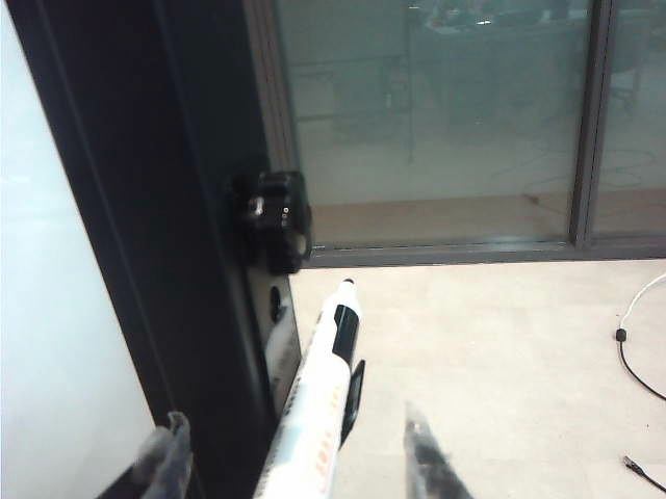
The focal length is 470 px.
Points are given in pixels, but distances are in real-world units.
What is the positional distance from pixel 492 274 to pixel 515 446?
2.605ft

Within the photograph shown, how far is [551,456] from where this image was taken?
1059 mm

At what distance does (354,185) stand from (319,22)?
1.870ft

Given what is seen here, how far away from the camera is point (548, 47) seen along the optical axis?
1.523 meters

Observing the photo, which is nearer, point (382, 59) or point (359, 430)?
point (359, 430)

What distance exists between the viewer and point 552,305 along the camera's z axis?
158.0 centimetres

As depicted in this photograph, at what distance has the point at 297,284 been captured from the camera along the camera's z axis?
1.834 metres

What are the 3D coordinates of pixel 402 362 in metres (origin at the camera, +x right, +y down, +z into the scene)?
(0.187, 0.339, 1.401)

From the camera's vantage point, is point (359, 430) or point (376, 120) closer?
point (359, 430)

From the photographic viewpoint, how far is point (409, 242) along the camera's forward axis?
1.880 m

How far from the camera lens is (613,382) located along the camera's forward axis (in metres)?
1.246

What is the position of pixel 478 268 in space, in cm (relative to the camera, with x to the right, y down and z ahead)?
(53.8, 8.0, 183.2)

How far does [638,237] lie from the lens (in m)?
1.769

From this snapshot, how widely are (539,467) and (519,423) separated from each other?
0.414 feet

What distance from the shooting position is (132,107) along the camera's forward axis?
7.5cm

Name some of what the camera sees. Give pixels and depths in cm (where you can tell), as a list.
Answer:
- white pen [326, 401]: 11.2 cm
- black bracket [276, 218]: 9.2 cm
- cable [621, 336]

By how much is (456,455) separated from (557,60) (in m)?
1.250
